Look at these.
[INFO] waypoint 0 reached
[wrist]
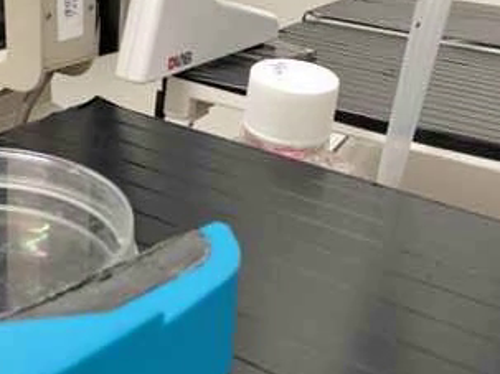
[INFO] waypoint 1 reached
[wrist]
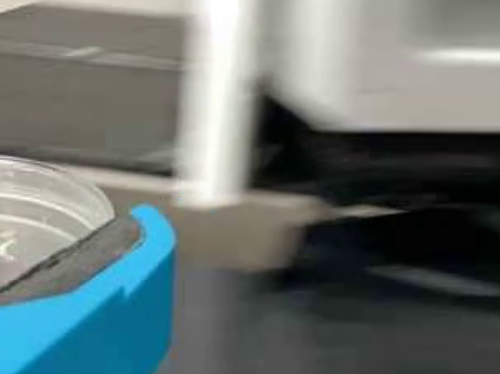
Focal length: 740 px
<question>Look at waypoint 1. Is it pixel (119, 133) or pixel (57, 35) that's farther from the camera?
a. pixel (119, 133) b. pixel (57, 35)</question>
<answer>b.</answer>
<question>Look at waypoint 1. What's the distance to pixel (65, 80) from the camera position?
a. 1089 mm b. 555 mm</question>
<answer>b.</answer>
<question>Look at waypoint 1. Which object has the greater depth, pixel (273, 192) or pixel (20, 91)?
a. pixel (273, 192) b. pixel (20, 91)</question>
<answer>b.</answer>
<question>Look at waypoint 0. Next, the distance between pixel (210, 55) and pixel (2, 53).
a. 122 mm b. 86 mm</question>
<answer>a.</answer>
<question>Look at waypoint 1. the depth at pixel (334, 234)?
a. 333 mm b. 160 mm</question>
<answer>a.</answer>
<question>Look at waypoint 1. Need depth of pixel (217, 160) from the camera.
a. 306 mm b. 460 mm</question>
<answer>a.</answer>
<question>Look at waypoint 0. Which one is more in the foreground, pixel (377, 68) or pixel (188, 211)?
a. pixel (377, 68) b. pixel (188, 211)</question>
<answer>b.</answer>
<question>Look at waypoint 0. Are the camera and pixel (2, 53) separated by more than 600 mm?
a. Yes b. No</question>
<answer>b.</answer>
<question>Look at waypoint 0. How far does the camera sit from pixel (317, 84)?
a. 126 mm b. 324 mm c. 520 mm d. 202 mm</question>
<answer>b.</answer>
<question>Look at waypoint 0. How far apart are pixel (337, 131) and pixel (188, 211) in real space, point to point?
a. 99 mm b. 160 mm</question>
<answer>b.</answer>
